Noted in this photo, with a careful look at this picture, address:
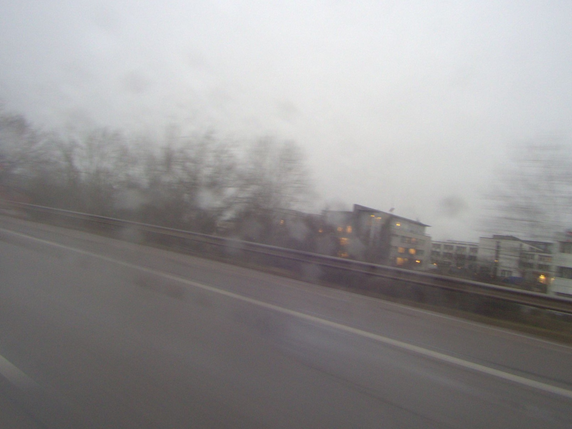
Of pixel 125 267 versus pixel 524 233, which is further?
pixel 524 233

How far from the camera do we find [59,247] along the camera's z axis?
35.0ft

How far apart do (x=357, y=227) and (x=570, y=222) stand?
23644 mm

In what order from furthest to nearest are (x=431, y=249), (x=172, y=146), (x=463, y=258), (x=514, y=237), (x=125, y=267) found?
(x=431, y=249), (x=172, y=146), (x=514, y=237), (x=463, y=258), (x=125, y=267)

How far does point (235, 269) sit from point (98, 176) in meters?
22.7

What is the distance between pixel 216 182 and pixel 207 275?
15.9m

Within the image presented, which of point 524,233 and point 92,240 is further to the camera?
point 92,240

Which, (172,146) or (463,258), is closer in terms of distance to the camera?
(463,258)

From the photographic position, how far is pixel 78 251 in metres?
10.4

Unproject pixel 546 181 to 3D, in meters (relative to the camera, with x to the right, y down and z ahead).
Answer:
(9.04, -1.10, 11.71)

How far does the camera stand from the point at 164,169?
20528 millimetres

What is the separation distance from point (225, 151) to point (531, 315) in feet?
77.8

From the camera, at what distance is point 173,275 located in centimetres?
840

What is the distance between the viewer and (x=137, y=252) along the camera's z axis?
37.9 feet

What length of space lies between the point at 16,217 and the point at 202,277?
58.7ft

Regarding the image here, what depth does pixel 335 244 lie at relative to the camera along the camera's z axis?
3588 centimetres

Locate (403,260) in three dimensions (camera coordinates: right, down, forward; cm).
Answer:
(520, 194, 1522)

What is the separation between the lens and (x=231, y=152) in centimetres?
2834

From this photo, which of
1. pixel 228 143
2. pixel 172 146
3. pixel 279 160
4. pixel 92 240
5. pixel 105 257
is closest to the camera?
pixel 105 257

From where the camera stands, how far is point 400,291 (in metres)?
12.7

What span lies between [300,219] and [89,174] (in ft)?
57.0

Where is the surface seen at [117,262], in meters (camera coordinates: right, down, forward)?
(-4.22, 1.17, 9.13)

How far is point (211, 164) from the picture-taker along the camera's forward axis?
2676 centimetres
